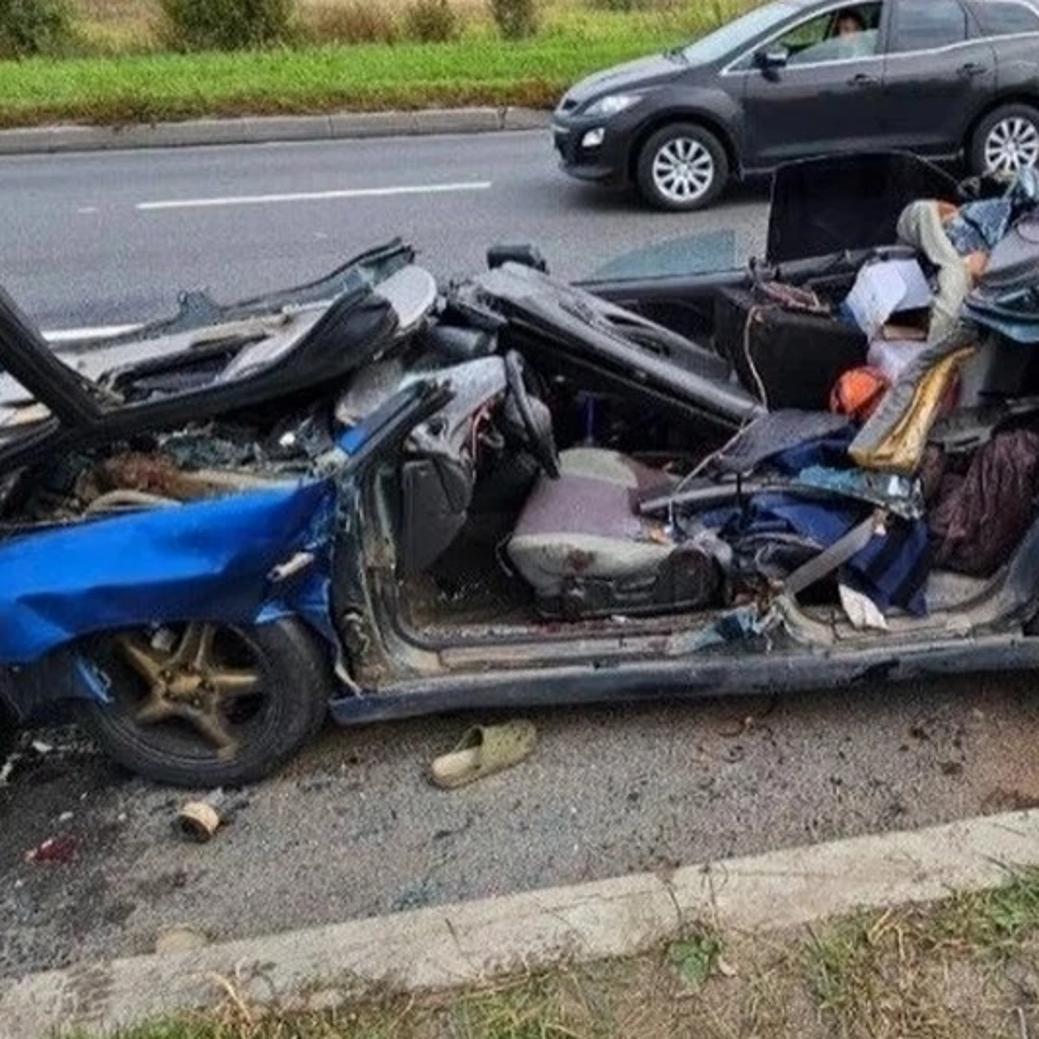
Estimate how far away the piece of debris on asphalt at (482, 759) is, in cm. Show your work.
Endpoints: (427, 773), (538, 730)
Actual size ≈ 29.7 cm
Size in pixels = √((538 - 427)² + (773 - 730)²) = 119 px
Focal length ≈ 1180 px
Depth = focal length × actual size / size in pixels = 1180 × 29.7 / 119 = 294.5 cm
